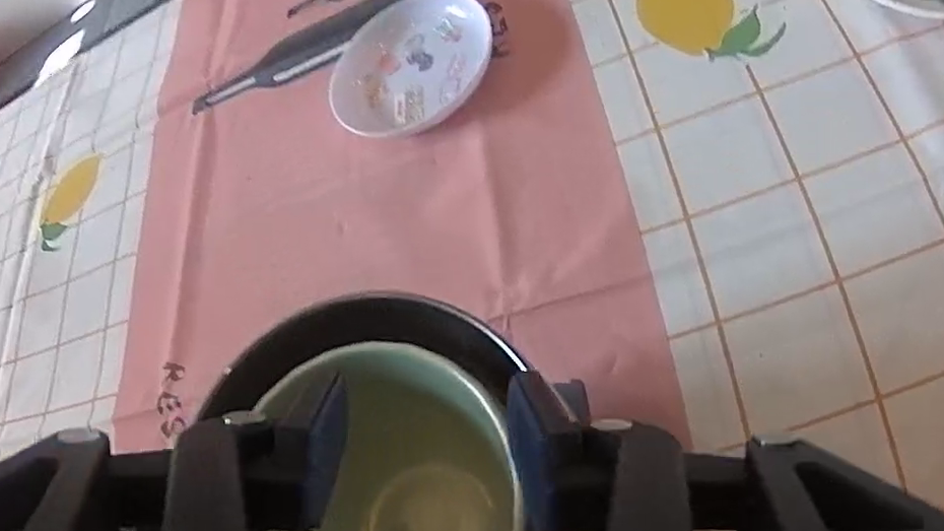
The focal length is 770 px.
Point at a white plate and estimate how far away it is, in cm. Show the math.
Pixel: (421, 56)
Endpoints: (337, 120), (486, 12)
Size in the image = √((486 − 337)² + (120 − 12)²) = 184 px
Physical size ≈ 9.6 cm
Distance = focal length × physical size ÷ size in the image = 770 × 9.6 ÷ 184 = 40.2 cm
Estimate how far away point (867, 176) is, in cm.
26.2
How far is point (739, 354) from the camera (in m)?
0.26
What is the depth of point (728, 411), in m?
0.25
